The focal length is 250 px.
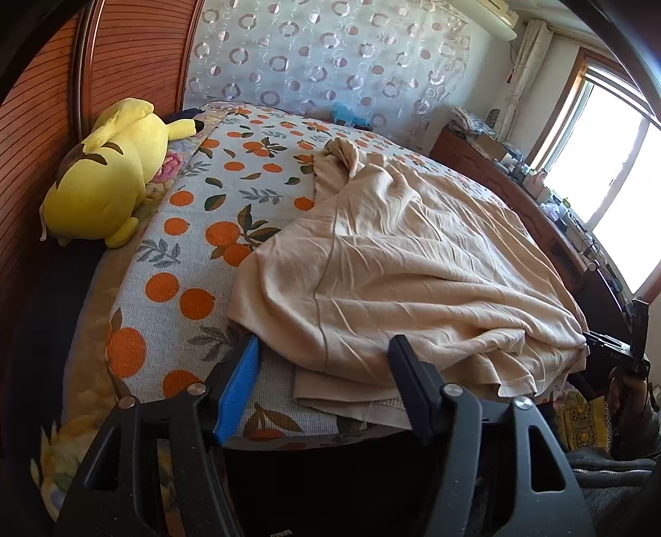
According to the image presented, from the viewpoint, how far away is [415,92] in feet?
5.226

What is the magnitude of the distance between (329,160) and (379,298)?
0.622ft

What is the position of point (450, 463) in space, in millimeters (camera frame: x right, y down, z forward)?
(30, 44, 44)

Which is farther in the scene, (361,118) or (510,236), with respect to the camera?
(361,118)

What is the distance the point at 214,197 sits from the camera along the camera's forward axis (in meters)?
0.182

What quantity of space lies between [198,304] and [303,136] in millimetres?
295

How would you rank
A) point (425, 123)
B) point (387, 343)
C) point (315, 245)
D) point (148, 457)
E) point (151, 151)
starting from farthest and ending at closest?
1. point (425, 123)
2. point (151, 151)
3. point (315, 245)
4. point (387, 343)
5. point (148, 457)

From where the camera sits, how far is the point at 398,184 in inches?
9.09

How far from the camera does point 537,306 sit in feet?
0.665

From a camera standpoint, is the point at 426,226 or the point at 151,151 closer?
the point at 426,226

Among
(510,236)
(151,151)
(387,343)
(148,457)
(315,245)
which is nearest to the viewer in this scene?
(148,457)

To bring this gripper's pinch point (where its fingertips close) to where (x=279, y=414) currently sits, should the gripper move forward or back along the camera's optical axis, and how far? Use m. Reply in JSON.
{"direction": "back", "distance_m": 0.029}

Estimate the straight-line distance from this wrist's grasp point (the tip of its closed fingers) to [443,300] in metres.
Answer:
0.088

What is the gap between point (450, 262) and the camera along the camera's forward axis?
0.186 meters

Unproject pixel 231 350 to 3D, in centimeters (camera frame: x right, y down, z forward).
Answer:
(-4.5, 3.5, 11.5)

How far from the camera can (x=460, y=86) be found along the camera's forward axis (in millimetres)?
1512

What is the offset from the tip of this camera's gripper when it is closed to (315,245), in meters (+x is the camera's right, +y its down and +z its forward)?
(-0.005, -0.053, 0.016)

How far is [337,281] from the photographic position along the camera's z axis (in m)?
0.142

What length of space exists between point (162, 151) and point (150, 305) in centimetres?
54.2

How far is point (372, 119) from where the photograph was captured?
1.799 metres

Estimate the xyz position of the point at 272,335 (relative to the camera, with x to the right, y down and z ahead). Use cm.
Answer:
(-2.4, 2.7, 11.5)

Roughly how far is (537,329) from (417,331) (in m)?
0.154

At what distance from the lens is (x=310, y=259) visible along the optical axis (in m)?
0.140

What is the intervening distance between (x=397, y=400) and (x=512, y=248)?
32.5 centimetres

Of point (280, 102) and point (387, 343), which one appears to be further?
point (280, 102)

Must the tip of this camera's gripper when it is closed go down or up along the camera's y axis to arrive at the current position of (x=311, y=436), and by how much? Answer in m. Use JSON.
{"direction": "down", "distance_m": 0.037}

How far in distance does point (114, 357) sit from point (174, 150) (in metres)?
0.651
